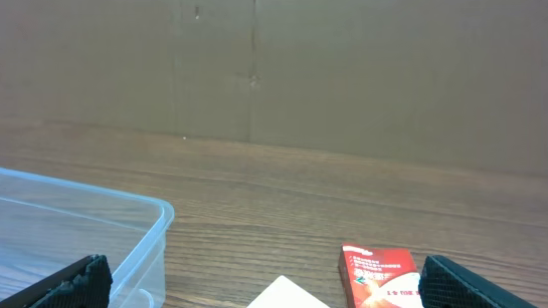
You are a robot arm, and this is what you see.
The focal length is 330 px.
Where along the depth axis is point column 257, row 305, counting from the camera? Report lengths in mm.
260 mm

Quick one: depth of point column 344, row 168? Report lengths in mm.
576 mm

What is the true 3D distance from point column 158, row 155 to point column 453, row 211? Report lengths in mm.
478 mm

